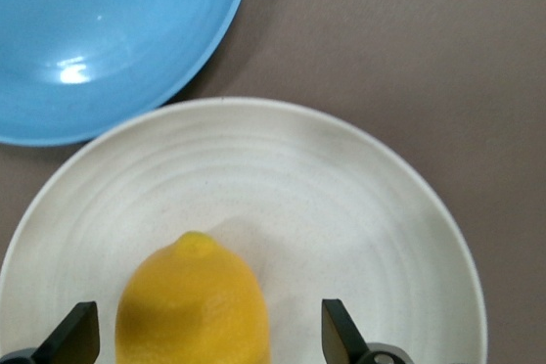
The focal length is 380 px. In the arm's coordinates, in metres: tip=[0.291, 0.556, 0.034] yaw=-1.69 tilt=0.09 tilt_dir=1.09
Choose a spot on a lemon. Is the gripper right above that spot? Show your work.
Lemon: at (194, 330)
Where the gripper would land: (210, 306)
Offset right in the picture ≈ -0.002 m
Offset up in the picture ≈ 0.004 m
Picture right, in the arm's axes = (cos(yaw), sin(yaw)) = (cos(-1.69), sin(-1.69)) = (-0.119, -0.993)
Picture up, in the arm's axes = (-sin(yaw), cos(yaw)) = (0.993, -0.119)
Move = offset right * picture right + offset up * picture up = -0.002 * (-0.119, -0.993) + 0.004 * (0.993, -0.119) = (0.004, 0.002) m
New position = tip + move = (0.291, 0.556) + (0.004, 0.002) = (0.295, 0.558) m
Distance to move = sqrt(0.004^2 + 0.002^2) = 0.004 m
Lined up (within 0.02 m)? 0.004 < 0.02, so yes
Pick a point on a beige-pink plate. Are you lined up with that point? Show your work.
Beige-pink plate: at (331, 187)
Where the gripper would land: (210, 306)
Offset right in the picture ≈ 0.053 m
Offset up in the picture ≈ 0.050 m
Picture right, in the arm's axes = (cos(yaw), sin(yaw)) = (cos(-1.69), sin(-1.69)) = (-0.119, -0.993)
Picture up, in the arm's axes = (-sin(yaw), cos(yaw)) = (0.993, -0.119)
Move = offset right * picture right + offset up * picture up = 0.053 * (-0.119, -0.993) + 0.050 * (0.993, -0.119) = (0.043, -0.059) m
New position = tip + move = (0.291, 0.556) + (0.043, -0.059) = (0.334, 0.497) m
Distance to move = sqrt(0.043^2 + (-0.059)^2) = 0.073 m
Lined up (within 0.02 m)? 0.073 >= 0.02, so no
